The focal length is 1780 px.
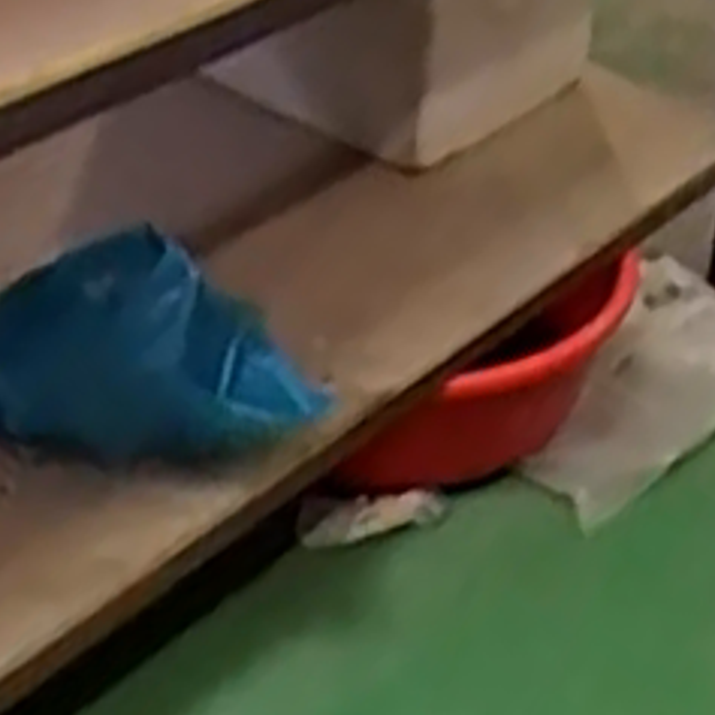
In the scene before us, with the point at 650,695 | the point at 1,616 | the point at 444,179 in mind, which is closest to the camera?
the point at 1,616

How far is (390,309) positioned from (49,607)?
0.40 meters

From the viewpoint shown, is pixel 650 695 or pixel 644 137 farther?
pixel 644 137

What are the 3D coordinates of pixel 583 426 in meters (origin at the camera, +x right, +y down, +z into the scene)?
(0.201, 0.061, 1.577)

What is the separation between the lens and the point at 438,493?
5.000ft

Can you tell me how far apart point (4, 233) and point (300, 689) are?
1.425 ft

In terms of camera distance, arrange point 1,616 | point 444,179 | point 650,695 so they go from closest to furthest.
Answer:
1. point 1,616
2. point 650,695
3. point 444,179

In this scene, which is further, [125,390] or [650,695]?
[650,695]

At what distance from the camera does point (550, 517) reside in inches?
59.77

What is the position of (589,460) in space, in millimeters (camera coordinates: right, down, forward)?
(201, 88, 1539)

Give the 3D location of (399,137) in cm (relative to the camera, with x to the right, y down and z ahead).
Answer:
(3.7, -19.5, 156.5)

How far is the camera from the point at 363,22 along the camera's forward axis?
157.6cm

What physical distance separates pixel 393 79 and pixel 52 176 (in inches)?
12.09

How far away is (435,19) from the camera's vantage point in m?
1.53

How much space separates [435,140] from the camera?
1548 mm

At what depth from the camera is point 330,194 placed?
158.2 centimetres

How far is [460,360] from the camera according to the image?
137.6 cm

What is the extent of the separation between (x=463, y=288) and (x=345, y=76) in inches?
10.37

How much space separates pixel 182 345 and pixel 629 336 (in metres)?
0.64

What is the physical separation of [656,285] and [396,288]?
1.253 feet

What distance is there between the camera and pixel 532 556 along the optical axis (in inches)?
59.08

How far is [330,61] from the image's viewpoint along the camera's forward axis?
5.283 ft

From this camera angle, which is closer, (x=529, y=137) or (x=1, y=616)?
(x=1, y=616)
